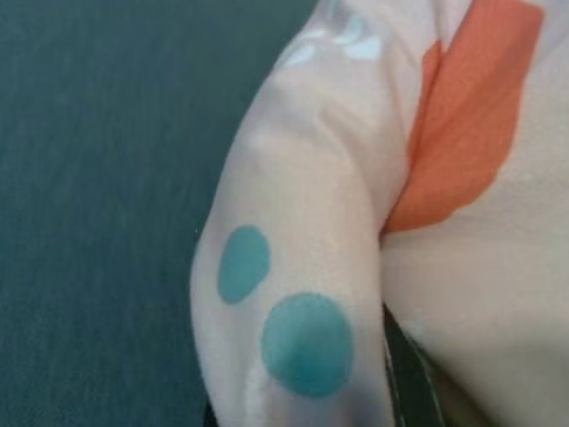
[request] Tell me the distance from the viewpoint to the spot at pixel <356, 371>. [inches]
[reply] 2.4 inches
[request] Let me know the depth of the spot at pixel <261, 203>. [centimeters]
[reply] 7.1 centimeters
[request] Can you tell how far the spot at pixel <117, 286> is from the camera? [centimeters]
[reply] 16.8 centimeters
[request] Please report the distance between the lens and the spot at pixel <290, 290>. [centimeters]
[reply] 6.4 centimeters
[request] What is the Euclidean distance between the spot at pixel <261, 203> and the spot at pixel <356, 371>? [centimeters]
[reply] 2.7 centimeters
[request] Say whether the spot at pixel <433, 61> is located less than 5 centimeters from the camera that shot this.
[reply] No
